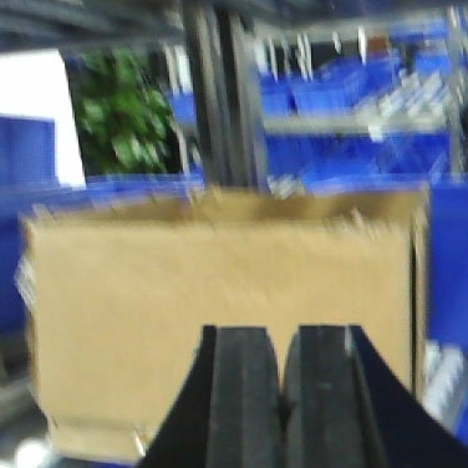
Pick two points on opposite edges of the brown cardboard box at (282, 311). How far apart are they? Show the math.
Real size ≈ 32.3 cm
Endpoints: (33, 344), (426, 292)
Apparent size = √((426 - 33)² + (344 - 292)²) = 396 px
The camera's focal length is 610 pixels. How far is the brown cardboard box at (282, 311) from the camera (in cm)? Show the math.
Distance = focal length × real size / apparent size = 610 × 32.3 / 396 = 49.8 cm
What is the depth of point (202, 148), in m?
1.015
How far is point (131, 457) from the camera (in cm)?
52.3
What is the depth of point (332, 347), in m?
0.110
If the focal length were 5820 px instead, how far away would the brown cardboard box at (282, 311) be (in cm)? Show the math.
Distance = focal length × real size / apparent size = 5820 × 32.3 / 396 = 474.7 cm
